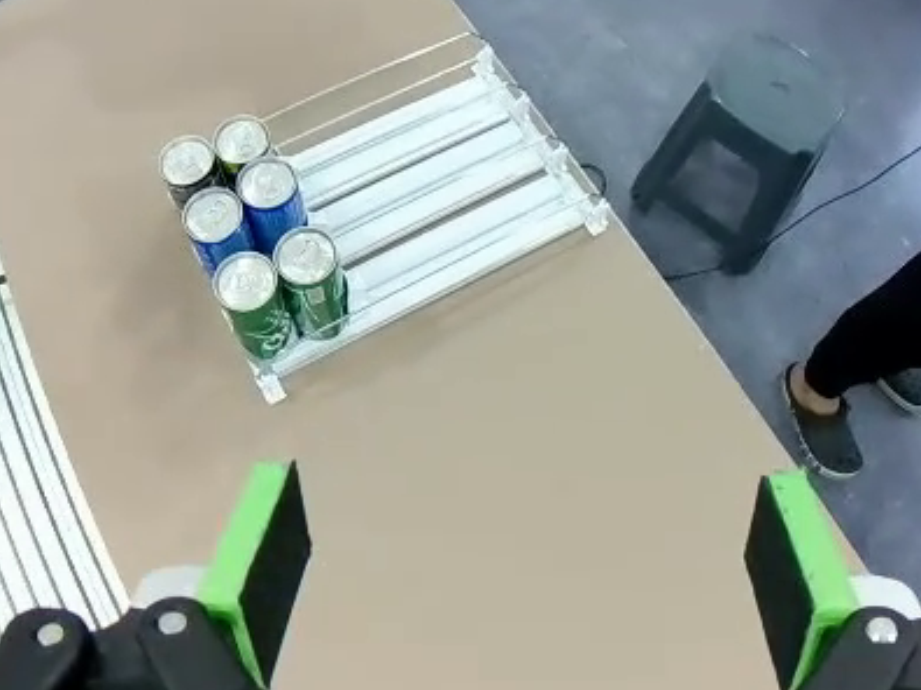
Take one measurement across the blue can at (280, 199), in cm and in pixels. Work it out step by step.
Physical size ≈ 4.9 cm
Edge pixels: (244, 212), (300, 193)
Size in pixels = sqrt((300 - 244)^2 + (212 - 193)^2) = 59 px
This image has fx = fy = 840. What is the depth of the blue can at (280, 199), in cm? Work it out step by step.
Distance = focal length * physical size / size in pixels = 840 * 4.9 / 59 = 69.8 cm
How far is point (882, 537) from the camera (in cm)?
162.1
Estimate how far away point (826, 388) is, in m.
1.584
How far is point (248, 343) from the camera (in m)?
0.694
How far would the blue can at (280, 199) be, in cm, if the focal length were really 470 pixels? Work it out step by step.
Distance = focal length * physical size / size in pixels = 470 * 4.9 / 59 = 39.0 cm
